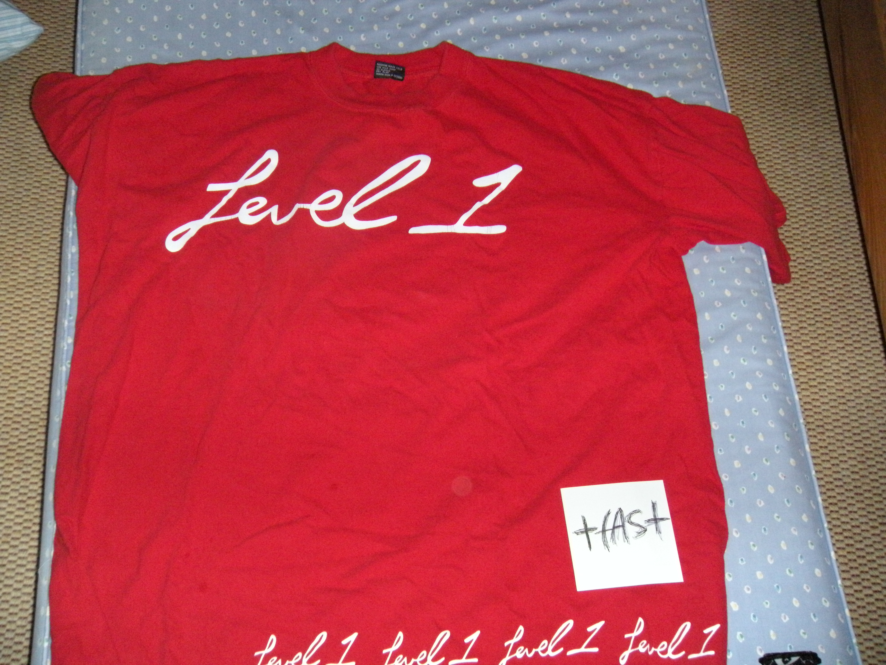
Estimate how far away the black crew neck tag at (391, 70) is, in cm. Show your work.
Opposite edges: (374, 69), (405, 72)
Physical size ≈ 3.2 cm
Apparent size = √((405 - 374)² + (72 - 69)²) = 31 px
Focal length ≈ 1410 px
Distance = focal length · physical size / apparent size = 1410 · 3.2 / 31 = 145.5 cm
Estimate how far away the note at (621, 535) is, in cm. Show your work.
Opposite edges: (568, 540), (673, 530)
Physical size ≈ 9.2 cm
Apparent size = √((673 - 568)² + (540 - 530)²) = 105 px
Distance = focal length · physical size / apparent size = 1410 · 9.2 / 105 = 123.5 cm
